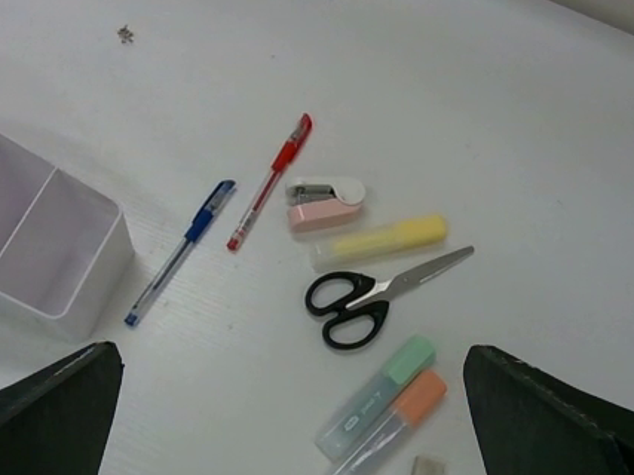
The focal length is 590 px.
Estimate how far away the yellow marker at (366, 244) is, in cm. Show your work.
Physical span ≈ 11.5 cm
Endpoints: (313, 258), (445, 225)
Apparent span = √((445 − 313)² + (258 − 225)²) = 136 px
Depth = focal length × physical span ÷ apparent span = 590 × 11.5 ÷ 136 = 49.9 cm
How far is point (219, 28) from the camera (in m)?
0.561
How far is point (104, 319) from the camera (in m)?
0.448
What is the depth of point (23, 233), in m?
0.377
